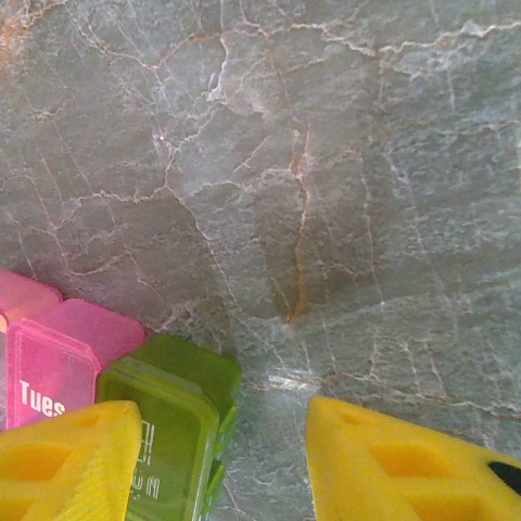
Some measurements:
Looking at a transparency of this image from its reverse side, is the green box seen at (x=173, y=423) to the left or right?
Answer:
Right.
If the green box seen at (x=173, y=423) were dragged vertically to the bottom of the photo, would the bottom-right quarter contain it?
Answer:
No.
